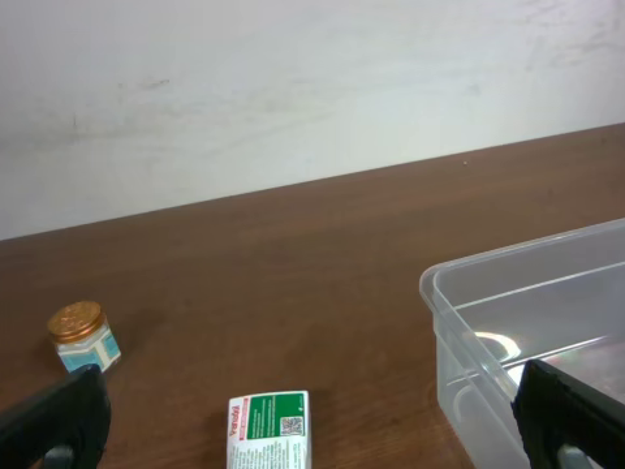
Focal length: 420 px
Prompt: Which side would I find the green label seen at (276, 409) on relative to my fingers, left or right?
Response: left

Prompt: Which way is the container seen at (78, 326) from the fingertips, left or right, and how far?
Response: left 7.1 inches

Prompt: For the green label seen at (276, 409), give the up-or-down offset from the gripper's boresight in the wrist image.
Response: down 5.4 inches

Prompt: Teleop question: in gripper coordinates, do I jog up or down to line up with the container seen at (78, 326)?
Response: down

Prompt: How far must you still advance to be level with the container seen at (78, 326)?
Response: 7.2 inches

